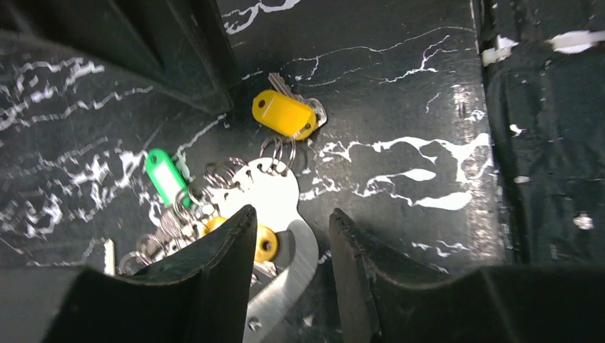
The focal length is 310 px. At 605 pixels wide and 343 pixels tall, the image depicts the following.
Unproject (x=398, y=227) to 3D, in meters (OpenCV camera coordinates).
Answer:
(0.054, 0.028, 0.162)

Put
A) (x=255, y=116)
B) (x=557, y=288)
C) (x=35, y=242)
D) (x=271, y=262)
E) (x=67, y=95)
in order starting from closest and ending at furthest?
(x=557, y=288) → (x=271, y=262) → (x=255, y=116) → (x=35, y=242) → (x=67, y=95)

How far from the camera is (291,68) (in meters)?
0.203

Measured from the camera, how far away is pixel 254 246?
0.128 metres

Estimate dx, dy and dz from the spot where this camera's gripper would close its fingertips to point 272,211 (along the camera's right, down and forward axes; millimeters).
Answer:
(-12, 4, 38)

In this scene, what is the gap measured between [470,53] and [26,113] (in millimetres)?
373

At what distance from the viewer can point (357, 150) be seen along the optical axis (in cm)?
17.8

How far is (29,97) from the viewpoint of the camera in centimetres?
29.4

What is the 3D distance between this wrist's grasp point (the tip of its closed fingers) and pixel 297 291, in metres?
0.053

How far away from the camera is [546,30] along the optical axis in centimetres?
15.9

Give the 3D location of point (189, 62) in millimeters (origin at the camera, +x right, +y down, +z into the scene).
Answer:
(-50, -52, 142)

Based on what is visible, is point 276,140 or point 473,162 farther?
point 276,140

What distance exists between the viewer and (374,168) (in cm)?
17.3

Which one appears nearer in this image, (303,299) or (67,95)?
(303,299)

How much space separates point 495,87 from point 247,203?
0.153 m

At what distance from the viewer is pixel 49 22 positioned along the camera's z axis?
0.125m

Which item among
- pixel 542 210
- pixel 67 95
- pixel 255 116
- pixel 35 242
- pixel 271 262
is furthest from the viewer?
pixel 67 95

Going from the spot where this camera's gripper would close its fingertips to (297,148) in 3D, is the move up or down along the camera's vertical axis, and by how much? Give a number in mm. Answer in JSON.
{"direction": "up", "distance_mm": 33}

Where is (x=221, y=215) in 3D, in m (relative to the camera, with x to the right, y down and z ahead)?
(-0.048, 0.026, 0.198)

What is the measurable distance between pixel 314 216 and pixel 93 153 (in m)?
0.194

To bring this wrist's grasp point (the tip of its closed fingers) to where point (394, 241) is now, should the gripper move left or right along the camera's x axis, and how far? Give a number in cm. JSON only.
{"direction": "right", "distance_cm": 5.4}

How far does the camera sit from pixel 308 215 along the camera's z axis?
0.180m

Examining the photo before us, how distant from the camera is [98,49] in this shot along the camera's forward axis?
0.445 feet

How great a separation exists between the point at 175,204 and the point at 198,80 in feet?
0.322

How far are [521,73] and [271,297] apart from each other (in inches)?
7.14

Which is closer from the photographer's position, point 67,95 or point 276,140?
point 276,140

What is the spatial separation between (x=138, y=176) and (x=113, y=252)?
5.8cm
